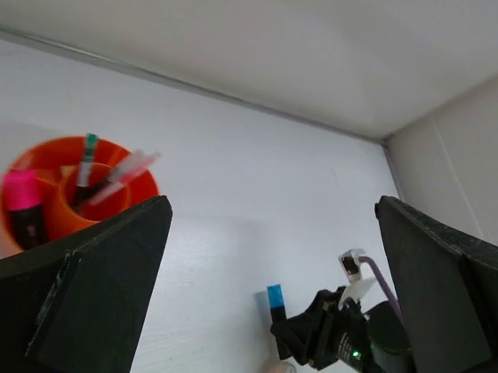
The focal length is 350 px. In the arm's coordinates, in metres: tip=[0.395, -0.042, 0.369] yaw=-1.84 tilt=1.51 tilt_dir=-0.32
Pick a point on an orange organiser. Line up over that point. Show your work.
Orange organiser: at (54, 159)
Where the gripper would land: (76, 322)
Offset right in the image ≈ -0.082 m
Offset up in the image ≈ 0.146 m
Image right, in the arm's axes = (cos(yaw), sin(yaw)) = (cos(-1.84), sin(-1.84)) = (-0.266, -0.964)
Image up, in the arm's axes = (-sin(yaw), cos(yaw)) = (0.964, -0.266)
Move = offset right * image right + offset up * image up = -0.082 * (-0.266, -0.964) + 0.146 * (0.964, -0.266) = (0.163, 0.040) m
New position = tip + move = (0.395, -0.042) + (0.163, 0.040) = (0.558, -0.002) m
Length of the move = sqrt(0.163^2 + 0.040^2) = 0.168 m
Already lined up (within 0.02 m)? 0.168 >= 0.02, so no
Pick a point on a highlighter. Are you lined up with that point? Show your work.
Highlighter: at (22, 199)
Where the gripper would land: (76, 322)
Offset right in the image ≈ -0.090 m
Offset up in the image ≈ 0.080 m
Image right, in the arm's axes = (cos(yaw), sin(yaw)) = (cos(-1.84), sin(-1.84)) = (-0.266, -0.964)
Image up, in the arm's axes = (-sin(yaw), cos(yaw)) = (0.964, -0.266)
Move = offset right * image right + offset up * image up = -0.090 * (-0.266, -0.964) + 0.080 * (0.964, -0.266) = (0.101, 0.065) m
New position = tip + move = (0.395, -0.042) + (0.101, 0.065) = (0.496, 0.023) m
Length of the move = sqrt(0.101^2 + 0.065^2) = 0.120 m
Lined up (within 0.02 m)? 0.120 >= 0.02, so no
